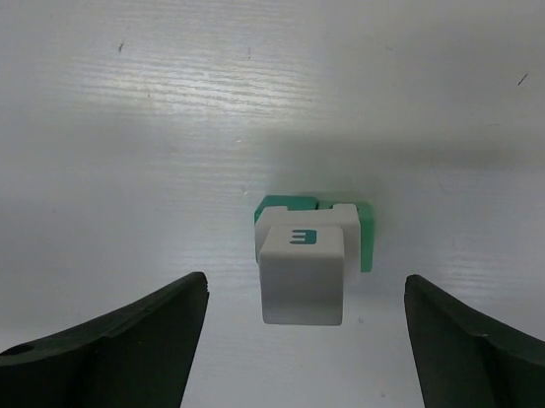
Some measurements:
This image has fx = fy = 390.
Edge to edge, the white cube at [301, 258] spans 1 inch.
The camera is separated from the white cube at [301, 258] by 5 inches.
